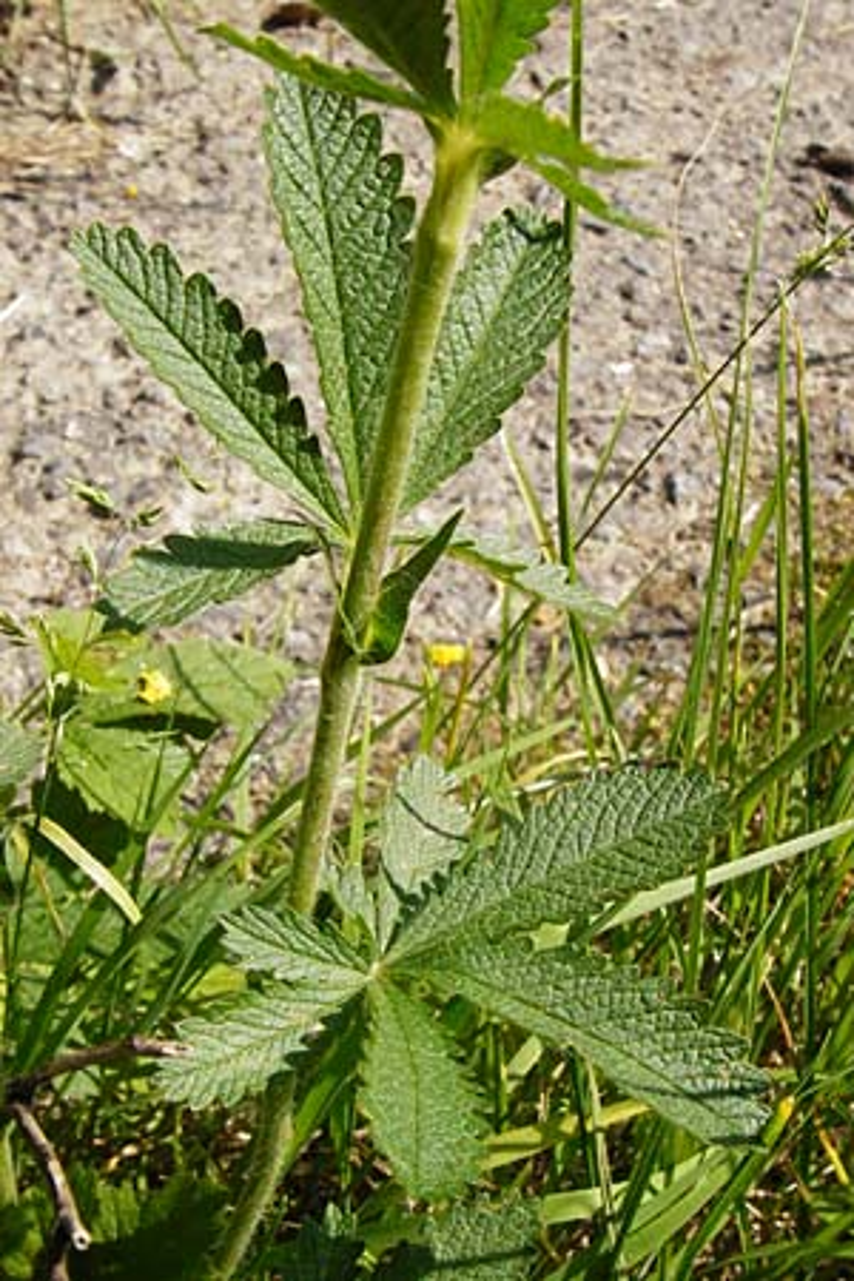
- Length of the narrow leaf blade seen at (209, 362), in centimeters? Answer in JSON.
- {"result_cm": 6}
- From this vantage point, how far off is the green leaflet seen at (340, 254), in centimeters? Answer in JSON.
- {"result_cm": 49}
- Tell me the actual length of the green leaflet seen at (340, 254). (Unit: centimeters) Answer in JSON.
- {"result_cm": 6}
- Does a 2.8 centimeters opening suffice to grasp the narrow leaf blade seen at (209, 362) across its width? Answer in JSON.
- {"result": true}
